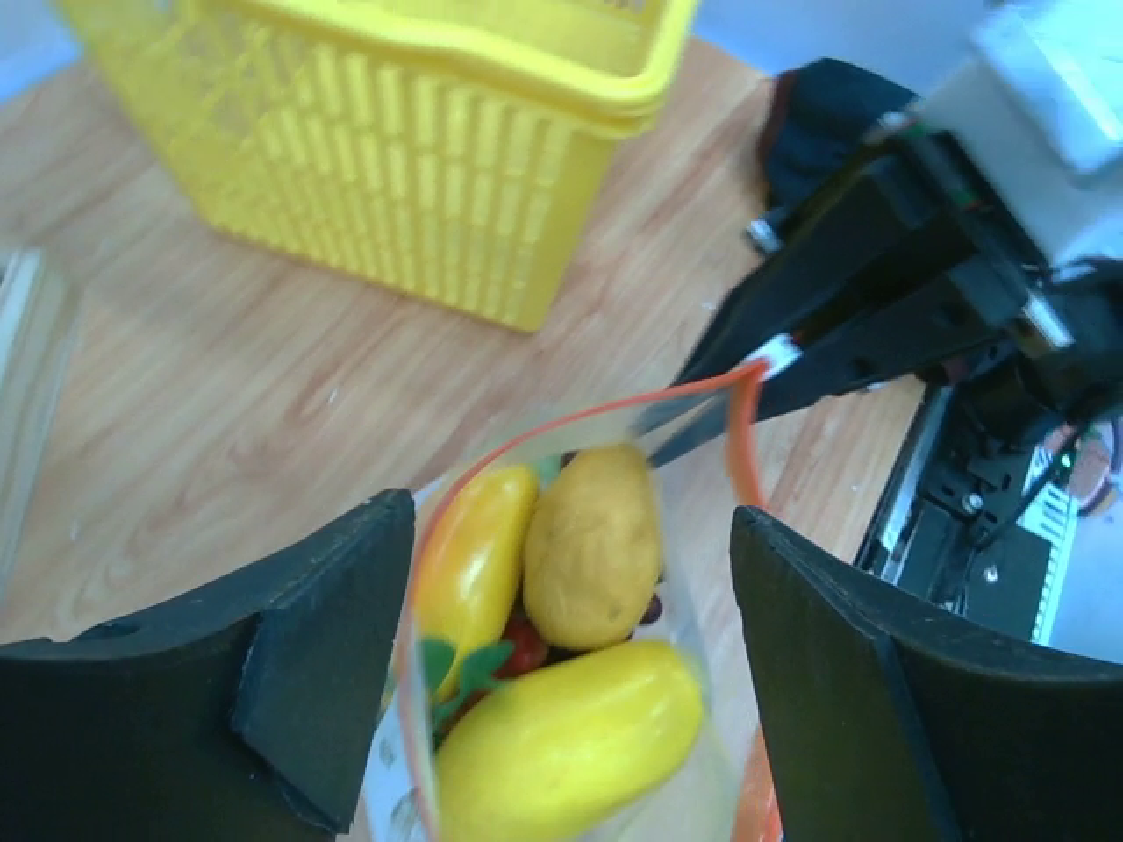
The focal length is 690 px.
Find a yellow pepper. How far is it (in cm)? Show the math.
Position in the image: (469, 565)
Edges: (443, 700), (489, 471)
Size in the image = sqrt((489 - 443)^2 + (700 - 471)^2) = 234 px
True size: about 9.3 cm
Depth = focal length * true size / size in the image = 690 * 9.3 / 234 = 27.4 cm
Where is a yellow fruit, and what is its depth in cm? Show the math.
Position in the image: (593, 542)
Edges: (593, 448), (593, 648)
Size in the image = 648 - 448 = 200 px
True size: about 8.0 cm
Depth = focal length * true size / size in the image = 690 * 8.0 / 200 = 27.6 cm
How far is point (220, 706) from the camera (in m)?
0.07
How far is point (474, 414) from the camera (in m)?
0.46
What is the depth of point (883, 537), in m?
0.48
